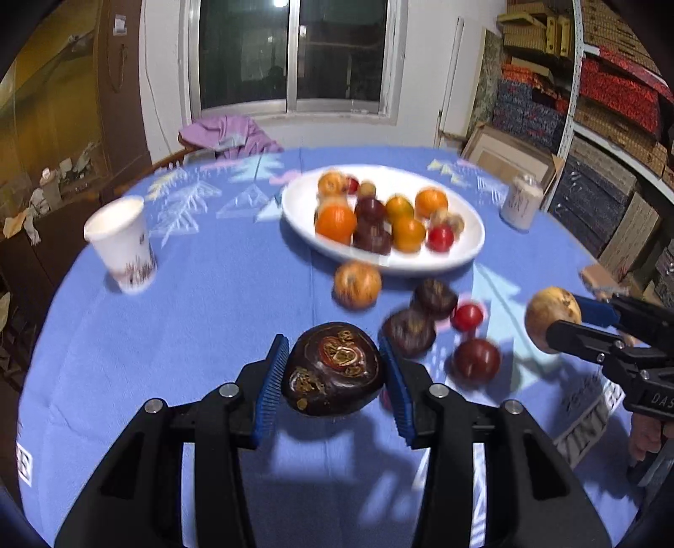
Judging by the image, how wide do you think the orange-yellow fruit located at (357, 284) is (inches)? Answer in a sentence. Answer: The width across the orange-yellow fruit located at (357, 284) works out to 1.6 in.
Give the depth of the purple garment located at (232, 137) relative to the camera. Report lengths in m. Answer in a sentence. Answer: The z-distance from the camera to the purple garment located at (232, 137) is 0.885 m.
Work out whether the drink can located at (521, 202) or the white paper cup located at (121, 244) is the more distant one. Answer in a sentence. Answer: In this photo, of the drink can located at (521, 202) and the white paper cup located at (121, 244), the more distant one is the drink can.
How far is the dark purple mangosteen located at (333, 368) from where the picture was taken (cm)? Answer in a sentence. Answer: Relative to the camera, the dark purple mangosteen located at (333, 368) sits at a depth of 9.9 cm.
